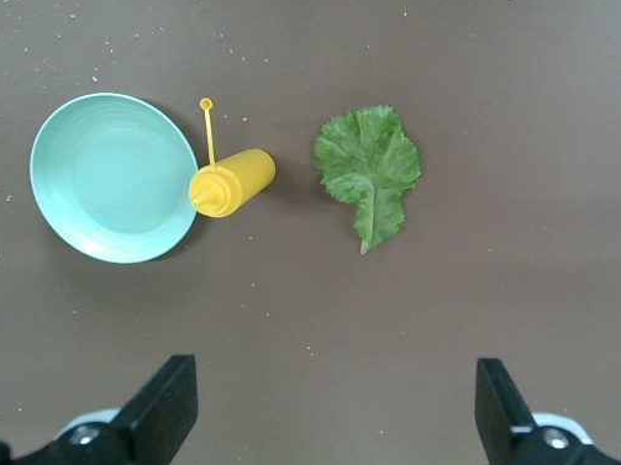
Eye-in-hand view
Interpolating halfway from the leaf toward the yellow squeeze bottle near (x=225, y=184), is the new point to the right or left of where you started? Left
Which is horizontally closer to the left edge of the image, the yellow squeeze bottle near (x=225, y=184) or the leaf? The yellow squeeze bottle
